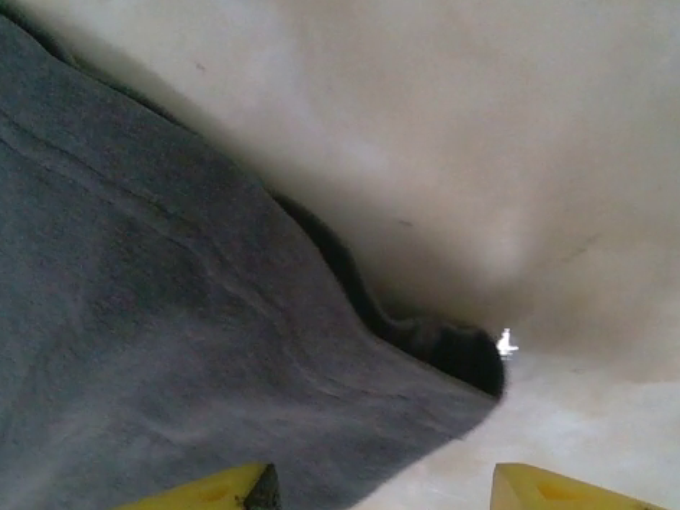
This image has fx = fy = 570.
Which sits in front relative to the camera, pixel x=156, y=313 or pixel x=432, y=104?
pixel x=432, y=104
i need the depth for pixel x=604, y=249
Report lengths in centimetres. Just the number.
8.6
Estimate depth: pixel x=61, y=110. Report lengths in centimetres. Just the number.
10.2
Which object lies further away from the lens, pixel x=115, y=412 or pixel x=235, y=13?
pixel x=115, y=412
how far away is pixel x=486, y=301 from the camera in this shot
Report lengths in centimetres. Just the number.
9.7
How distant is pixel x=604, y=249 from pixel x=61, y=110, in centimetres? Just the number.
9.4
